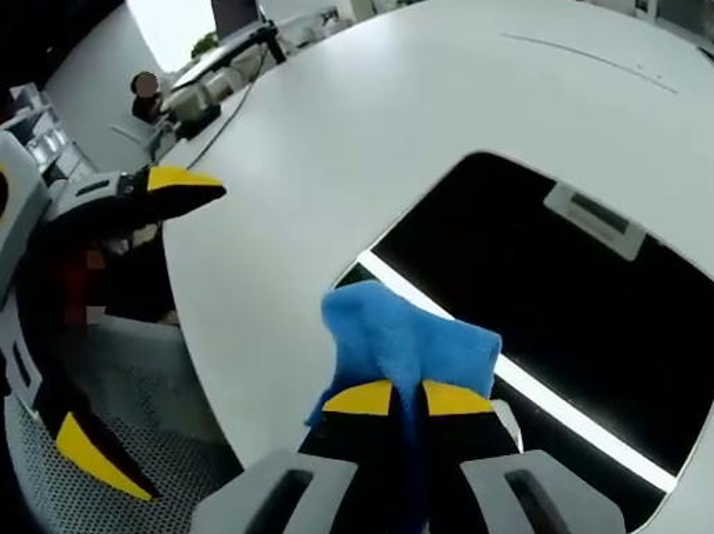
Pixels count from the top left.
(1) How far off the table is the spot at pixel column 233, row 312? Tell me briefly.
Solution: Its height is 0.0 centimeters.
